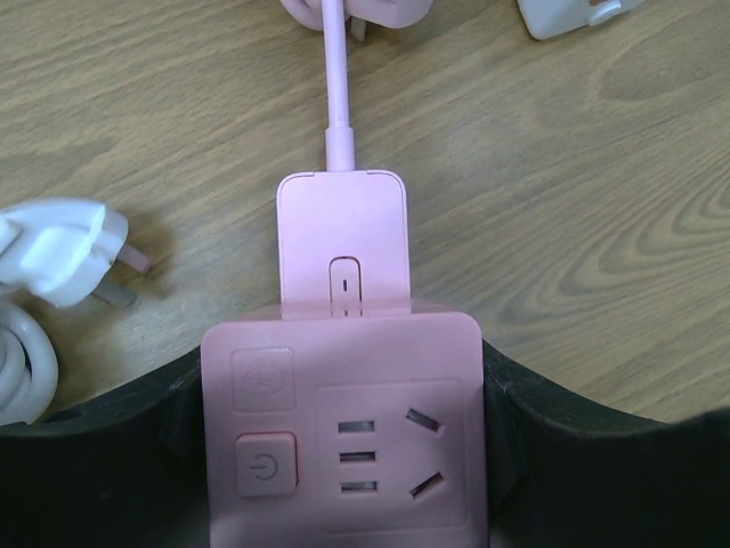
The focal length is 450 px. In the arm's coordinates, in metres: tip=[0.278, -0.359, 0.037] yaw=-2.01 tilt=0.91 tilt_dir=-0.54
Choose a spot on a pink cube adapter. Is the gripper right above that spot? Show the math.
Pink cube adapter: at (343, 391)
Where the gripper would land: (350, 328)
Gap right in the picture ~ -0.006 m
Gap up in the picture ~ -0.007 m
Picture right, in the arm's axes = (cos(yaw), sin(yaw)) = (cos(-2.01), sin(-2.01)) = (-0.425, -0.905)
Picture up, in the arm's axes = (-sin(yaw), cos(yaw)) = (0.905, -0.425)
Move = gap right * picture right + gap up * picture up = -0.006 * (-0.425, -0.905) + (-0.007) * (0.905, -0.425) = (-0.004, 0.008) m
New position = tip + move = (0.278, -0.359) + (-0.004, 0.008) = (0.274, -0.351) m
Distance to move = sqrt((-0.004)**2 + 0.008**2) = 0.009 m
Lined up (within 0.02 m)? 0.009 < 0.02, so yes
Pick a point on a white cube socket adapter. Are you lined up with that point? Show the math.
White cube socket adapter: at (549, 17)
Where the gripper would land: (350, 328)
Gap right in the picture ~ 0.081 m
Gap up in the picture ~ 0.121 m
Picture right, in the arm's axes = (cos(yaw), sin(yaw)) = (cos(-2.01), sin(-2.01)) = (-0.425, -0.905)
Picture up, in the arm's axes = (-sin(yaw), cos(yaw)) = (0.905, -0.425)
Move = gap right * picture right + gap up * picture up = 0.081 * (-0.425, -0.905) + 0.121 * (0.905, -0.425) = (0.075, -0.125) m
New position = tip + move = (0.278, -0.359) + (0.075, -0.125) = (0.353, -0.484) m
Distance to move = sqrt(0.075**2 + (-0.125)**2) = 0.146 m
Lined up (within 0.02 m)? 0.146 >= 0.02, so no
